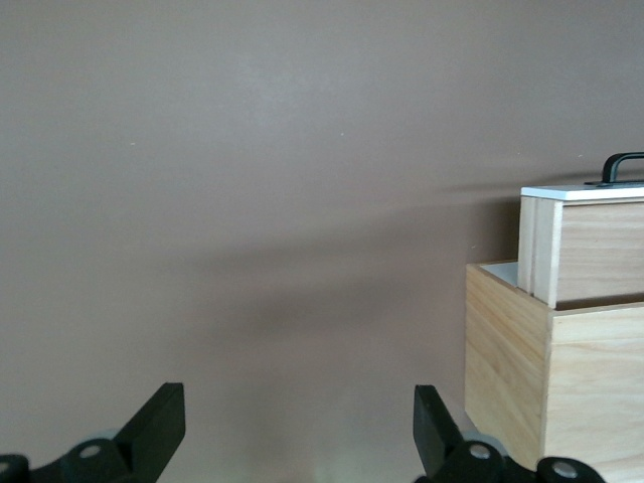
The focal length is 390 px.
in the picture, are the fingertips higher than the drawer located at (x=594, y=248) No.
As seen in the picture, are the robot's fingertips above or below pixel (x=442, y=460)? In the picture, the robot's fingertips are above pixel (x=442, y=460).
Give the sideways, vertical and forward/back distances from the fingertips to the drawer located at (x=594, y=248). 0.324 metres right, 0.034 metres up and 0.293 metres forward to reach the drawer.
